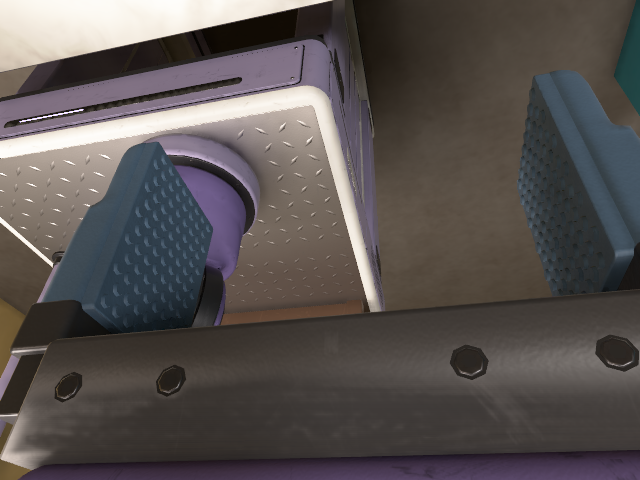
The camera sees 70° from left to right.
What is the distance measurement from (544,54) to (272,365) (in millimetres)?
1717

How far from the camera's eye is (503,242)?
225.0cm

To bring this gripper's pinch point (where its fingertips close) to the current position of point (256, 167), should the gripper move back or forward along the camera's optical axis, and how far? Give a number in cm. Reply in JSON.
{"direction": "forward", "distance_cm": 50.6}

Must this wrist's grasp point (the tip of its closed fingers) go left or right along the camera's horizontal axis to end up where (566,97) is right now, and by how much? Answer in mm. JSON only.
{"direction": "right", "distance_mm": 45}

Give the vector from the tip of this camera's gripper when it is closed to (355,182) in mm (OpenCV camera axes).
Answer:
(51, -72, 615)

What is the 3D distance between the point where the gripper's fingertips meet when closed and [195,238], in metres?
0.050

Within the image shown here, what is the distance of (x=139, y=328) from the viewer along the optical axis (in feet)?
0.345

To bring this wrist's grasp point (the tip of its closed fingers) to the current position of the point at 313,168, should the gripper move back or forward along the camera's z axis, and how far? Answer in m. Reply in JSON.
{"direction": "forward", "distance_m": 0.504}

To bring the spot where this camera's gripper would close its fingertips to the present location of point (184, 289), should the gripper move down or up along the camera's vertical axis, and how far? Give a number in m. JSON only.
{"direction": "down", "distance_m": 0.035}

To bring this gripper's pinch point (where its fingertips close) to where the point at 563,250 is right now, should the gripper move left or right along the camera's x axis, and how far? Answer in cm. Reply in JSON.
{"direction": "right", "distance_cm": 4.5}

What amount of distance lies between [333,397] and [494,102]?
5.796ft

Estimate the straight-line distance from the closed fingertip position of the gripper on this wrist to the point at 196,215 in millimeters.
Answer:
48

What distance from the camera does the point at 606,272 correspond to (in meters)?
0.078

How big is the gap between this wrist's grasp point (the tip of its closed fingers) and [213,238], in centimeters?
46.5

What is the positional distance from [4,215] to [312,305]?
1.801 ft

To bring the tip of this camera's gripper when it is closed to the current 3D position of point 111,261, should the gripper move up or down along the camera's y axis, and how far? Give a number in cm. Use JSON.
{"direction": "down", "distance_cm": 2.6}

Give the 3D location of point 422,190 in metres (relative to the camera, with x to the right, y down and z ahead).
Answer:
(0.443, -0.214, 1.990)

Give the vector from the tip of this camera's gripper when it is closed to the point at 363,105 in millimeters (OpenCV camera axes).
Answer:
(125, -387, 1267)

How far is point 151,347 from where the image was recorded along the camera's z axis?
7.4 centimetres

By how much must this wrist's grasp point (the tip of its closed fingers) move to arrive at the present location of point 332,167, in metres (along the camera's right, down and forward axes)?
(0.010, -0.078, 0.502)
